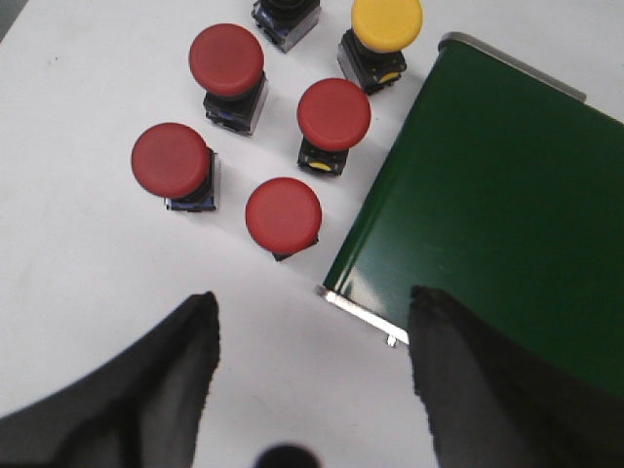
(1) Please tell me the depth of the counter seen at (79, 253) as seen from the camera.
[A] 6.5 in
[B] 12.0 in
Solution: B
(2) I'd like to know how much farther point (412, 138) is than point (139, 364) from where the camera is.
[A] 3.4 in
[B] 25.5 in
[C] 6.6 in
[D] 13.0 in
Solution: C
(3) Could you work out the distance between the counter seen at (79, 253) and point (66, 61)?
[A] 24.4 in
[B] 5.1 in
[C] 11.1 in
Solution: B
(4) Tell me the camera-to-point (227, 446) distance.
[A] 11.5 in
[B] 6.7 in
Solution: A
